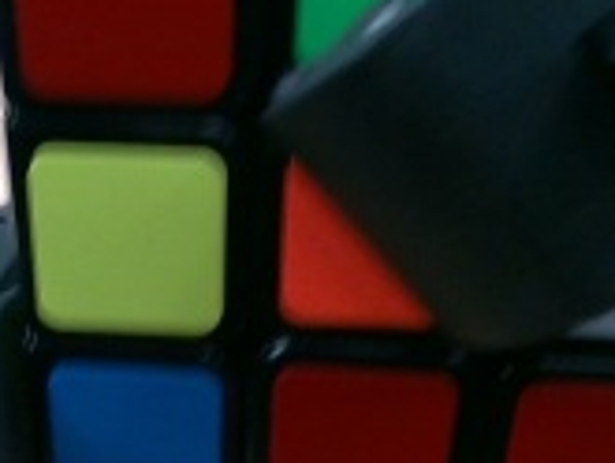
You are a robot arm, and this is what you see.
Quick one: depth of point <206, 326>? Round it. Tell me briefly.

Roughly 0.08m.

i need the depth for the cube seen at <132, 240>
Round it. Tell me briefly.

Roughly 0.07m from the viewpoint.

Camera distance of point <560, 386>? Round it. Answer in a sentence.

Its depth is about 0.08m.

Can you tell how far point <478, 304> is from the camera? Round it. Tell me briefly.

About 0.08m from the camera.

Camera-to-point <590, 378> range? Round it. Tell me briefly.

0.08m from the camera.

Please report the distance between the lens and point <214, 270>. Round it. Answer in a sentence.

I'd estimate 0.07m.

If I'm looking through this camera, how far away is point <426, 140>? Round it. Answer in a sentence.

It's roughly 0.07m from the lens.

